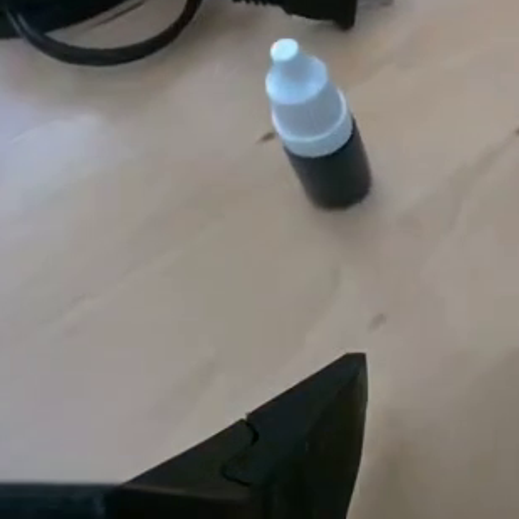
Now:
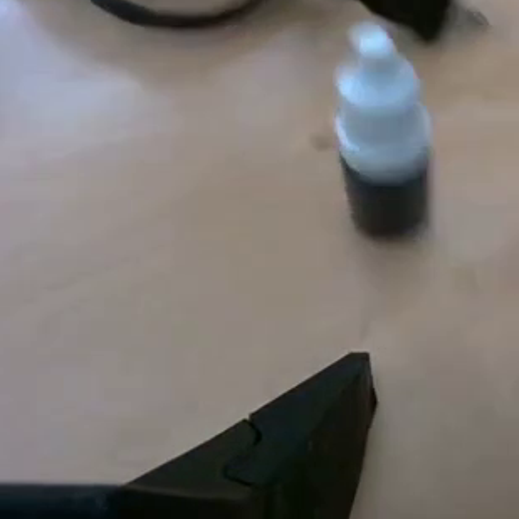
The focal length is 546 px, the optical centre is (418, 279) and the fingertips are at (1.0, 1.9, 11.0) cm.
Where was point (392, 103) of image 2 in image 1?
[312, 96]
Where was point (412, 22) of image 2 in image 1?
[328, 16]
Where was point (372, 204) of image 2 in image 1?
[319, 180]
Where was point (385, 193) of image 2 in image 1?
[327, 170]
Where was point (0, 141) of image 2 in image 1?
out of view
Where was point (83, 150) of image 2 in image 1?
[67, 183]
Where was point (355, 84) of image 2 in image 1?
[278, 86]
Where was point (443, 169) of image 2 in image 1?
[375, 136]
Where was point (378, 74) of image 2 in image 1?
[295, 74]
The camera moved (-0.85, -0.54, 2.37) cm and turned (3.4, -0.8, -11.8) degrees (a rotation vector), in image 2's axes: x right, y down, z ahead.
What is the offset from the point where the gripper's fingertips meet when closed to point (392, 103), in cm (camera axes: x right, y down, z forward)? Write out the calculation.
Same point in image 1: (312, 96)
Lens distortion: small
Without the rotation = (312, 96) rotated by (-3.4, 0.8, 11.8) degrees = (357, 115)
Disparity in x = 357 − 392 = -35 px
Pixels from centre = 357 − 418 = -61 px
Depth = (focal length × move right − pixels from centre × move ahead) / disparity = (546 × (-0.85) − (-61) × 2.37) / (-35) = (-464.1 − (-144.57)) / (-35) = -319.53 / (-35) = 9.1 cm
Right of the camera = (x − centre x) × depth / focal length = (392 − 418) × 9.1 / 546 = -0.4 cm
Down from the camera = (y − centre y) × depth / focal length = (103 − 279) × 9.1 / 546 = -2.9 cm
From the fingertips = (right, down, depth) − fingertips = (-0.4, -2.9, 9.1) − (1.0, 1.9, 11.0) = (-1.4, -4.8, -1.9) cm
Would closing now pinch that exact spot? no
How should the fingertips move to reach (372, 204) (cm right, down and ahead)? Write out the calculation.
Same point in image 1: (319, 180)
Lens distortion: small
Without the rotation = (319, 180) rotated by (-3.4, 0.8, 11.8) degrees = (346, 196)
Disparity in x = 346 − 372 = -26 px
Pixels from centre = 346 − 418 = -72 px
Depth = (focal length × move right − pixels from centre × move ahead) / disparity = (546 × (-0.85) − (-72) × 2.37) / (-26) = (-464.1 − (-170.64)) / (-26) = -293.46 / (-26) = 11.3 cm
Right of the camera = (x − centre x) × depth / focal length = (372 − 418) × 11.3 / 546 = -1.0 cm
Down from the camera = (y − centre y) × depth / focal length = (204 − 279) × 11.3 / 546 = -1.6 cm
From the fingertips = (right, down, depth) − fingertips = (-1.0, -1.6, 11.3) − (1.0, 1.9, 11.0) = (-2.0, -3.5, 0.3) cm
Would closing now pinch that exact spot? no
